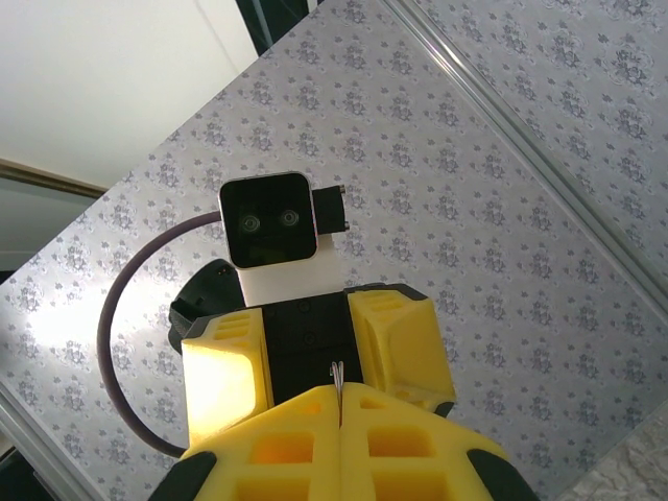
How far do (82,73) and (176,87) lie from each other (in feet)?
2.126

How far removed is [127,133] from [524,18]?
7.693 feet

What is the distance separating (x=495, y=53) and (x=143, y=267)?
0.714 m

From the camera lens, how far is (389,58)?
29.93 inches

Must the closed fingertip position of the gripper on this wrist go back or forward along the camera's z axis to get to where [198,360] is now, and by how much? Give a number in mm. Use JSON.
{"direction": "forward", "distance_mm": 26}

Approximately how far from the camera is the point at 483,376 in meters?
0.745

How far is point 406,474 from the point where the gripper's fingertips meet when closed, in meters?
0.036

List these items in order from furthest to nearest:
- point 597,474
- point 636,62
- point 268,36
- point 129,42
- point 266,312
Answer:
point 268,36, point 129,42, point 597,474, point 636,62, point 266,312

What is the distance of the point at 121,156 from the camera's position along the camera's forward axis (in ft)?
7.996

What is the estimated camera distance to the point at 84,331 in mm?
747

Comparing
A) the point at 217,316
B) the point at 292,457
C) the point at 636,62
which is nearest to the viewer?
the point at 292,457

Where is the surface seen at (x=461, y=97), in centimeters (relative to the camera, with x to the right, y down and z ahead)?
(23.6, -28.7, 75.8)

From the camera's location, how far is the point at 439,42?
738 mm

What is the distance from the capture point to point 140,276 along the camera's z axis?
0.750 m

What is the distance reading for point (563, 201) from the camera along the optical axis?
0.747 metres

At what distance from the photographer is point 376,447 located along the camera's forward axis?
0.072 m

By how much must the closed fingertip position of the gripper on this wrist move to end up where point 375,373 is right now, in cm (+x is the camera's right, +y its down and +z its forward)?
(1.2, 0.3, 3.6)

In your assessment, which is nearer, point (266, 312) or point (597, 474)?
point (266, 312)

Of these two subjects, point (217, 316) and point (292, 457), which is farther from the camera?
point (217, 316)

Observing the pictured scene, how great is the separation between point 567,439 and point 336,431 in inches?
33.75

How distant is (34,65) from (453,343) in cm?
193.9

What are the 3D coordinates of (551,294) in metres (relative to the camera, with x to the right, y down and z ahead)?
(0.399, 0.081, 0.748)

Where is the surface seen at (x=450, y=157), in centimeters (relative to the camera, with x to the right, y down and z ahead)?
(21.4, -17.5, 75.6)

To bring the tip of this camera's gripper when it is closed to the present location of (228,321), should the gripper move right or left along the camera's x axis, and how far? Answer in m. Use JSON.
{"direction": "left", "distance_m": 0.042}

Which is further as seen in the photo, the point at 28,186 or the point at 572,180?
the point at 28,186

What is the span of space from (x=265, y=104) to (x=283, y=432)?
2.498 feet

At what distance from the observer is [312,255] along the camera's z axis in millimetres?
197
